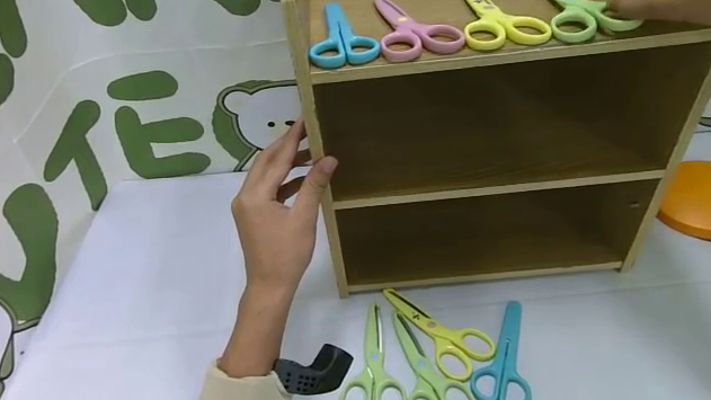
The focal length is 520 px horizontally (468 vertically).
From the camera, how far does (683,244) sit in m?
0.63

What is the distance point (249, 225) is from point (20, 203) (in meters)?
0.34

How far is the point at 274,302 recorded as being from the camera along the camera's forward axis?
406mm

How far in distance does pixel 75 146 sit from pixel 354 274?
0.40 meters

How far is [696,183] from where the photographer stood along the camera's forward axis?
26.37 inches

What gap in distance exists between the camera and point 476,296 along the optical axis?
1.936 ft

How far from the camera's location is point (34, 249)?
631 millimetres

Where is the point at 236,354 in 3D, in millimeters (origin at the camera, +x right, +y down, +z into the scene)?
(-88, 125, 396)

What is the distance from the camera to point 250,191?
0.42 meters

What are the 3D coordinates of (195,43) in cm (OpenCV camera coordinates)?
(-20.4, -22.1, 63.8)

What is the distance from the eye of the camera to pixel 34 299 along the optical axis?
2.030 ft

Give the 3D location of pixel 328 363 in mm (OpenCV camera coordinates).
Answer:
(-21, 139, 417)

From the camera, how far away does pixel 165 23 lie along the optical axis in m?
0.62

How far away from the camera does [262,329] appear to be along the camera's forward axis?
0.40 m
